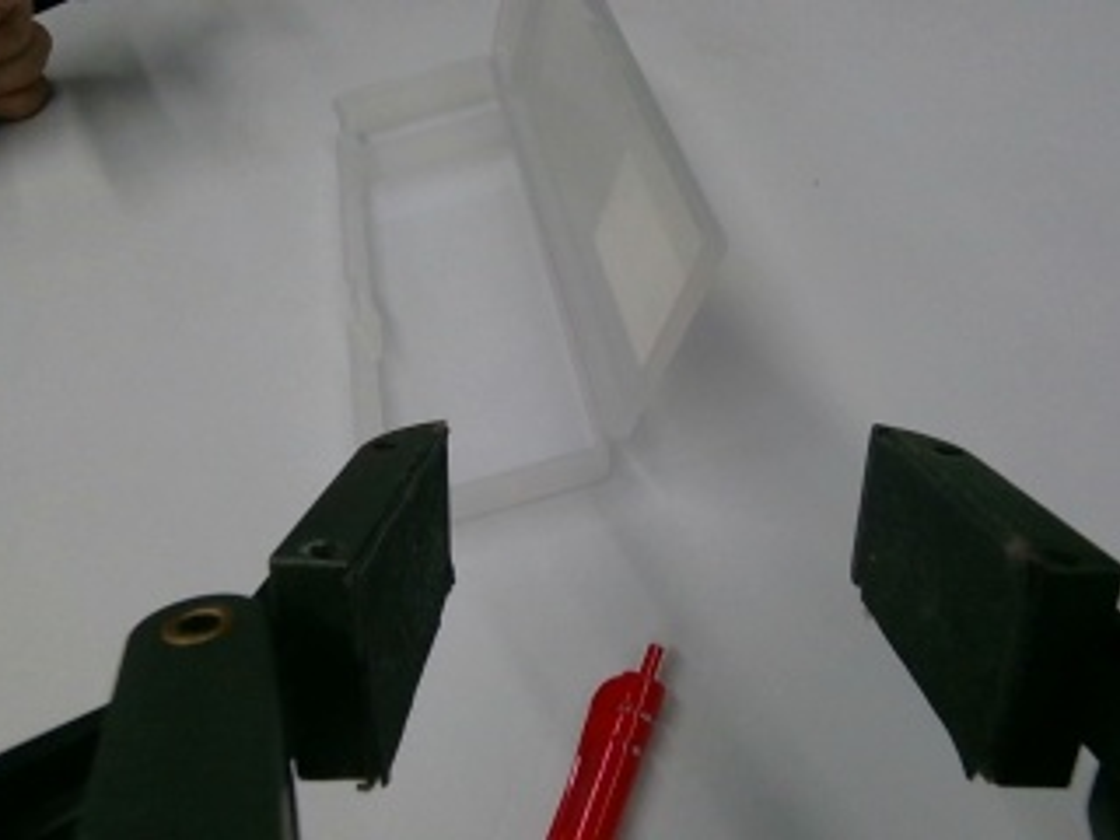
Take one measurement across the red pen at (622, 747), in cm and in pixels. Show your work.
Physical size ≈ 1.5 cm
Opposite edges: (584, 735), (643, 755)
Size in the image = √((643 − 584)² + (755 − 735)²) = 62 px
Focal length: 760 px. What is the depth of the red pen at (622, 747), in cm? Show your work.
Depth = focal length × physical size ÷ size in the image = 760 × 1.5 ÷ 62 = 18.4 cm
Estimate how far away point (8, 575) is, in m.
0.241
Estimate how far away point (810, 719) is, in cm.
18.3
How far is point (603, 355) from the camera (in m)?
0.233
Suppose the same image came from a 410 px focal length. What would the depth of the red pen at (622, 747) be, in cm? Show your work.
Depth = focal length × physical size ÷ size in the image = 410 × 1.5 ÷ 62 = 9.9 cm
